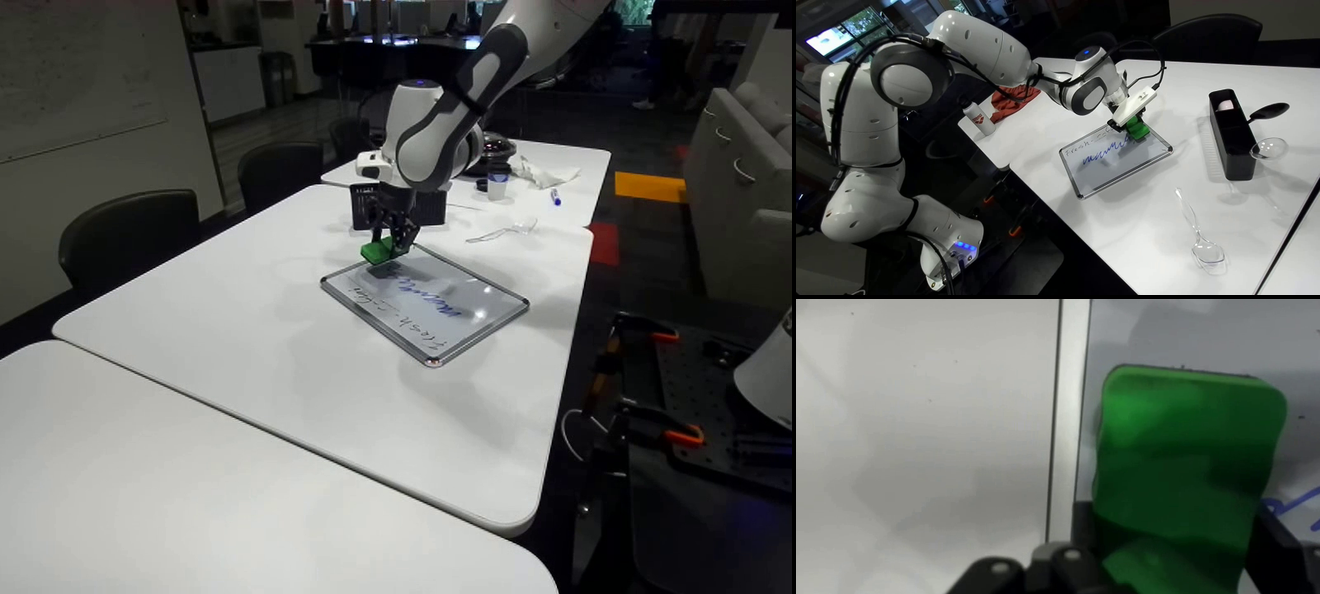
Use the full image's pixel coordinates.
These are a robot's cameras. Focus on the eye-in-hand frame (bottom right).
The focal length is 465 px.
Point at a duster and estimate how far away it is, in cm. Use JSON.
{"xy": [1191, 439], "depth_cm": 15.1}
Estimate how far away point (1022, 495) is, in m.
0.23
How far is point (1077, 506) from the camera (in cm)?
15.6
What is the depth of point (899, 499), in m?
0.25
